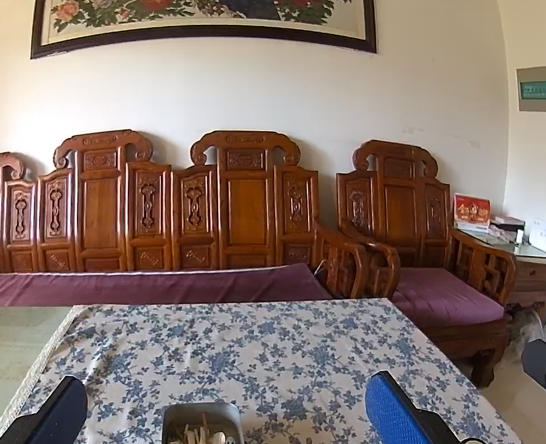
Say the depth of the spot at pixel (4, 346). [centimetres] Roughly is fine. Approx. 65 centimetres.
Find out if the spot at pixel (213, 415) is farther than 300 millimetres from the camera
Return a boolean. True
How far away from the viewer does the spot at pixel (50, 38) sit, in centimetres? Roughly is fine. Approx. 139 centimetres.
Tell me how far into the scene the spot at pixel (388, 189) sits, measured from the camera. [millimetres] Approx. 1779 millimetres.
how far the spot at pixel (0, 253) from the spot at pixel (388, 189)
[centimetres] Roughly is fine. Approx. 210 centimetres.
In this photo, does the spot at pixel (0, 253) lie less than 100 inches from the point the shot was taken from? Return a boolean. True
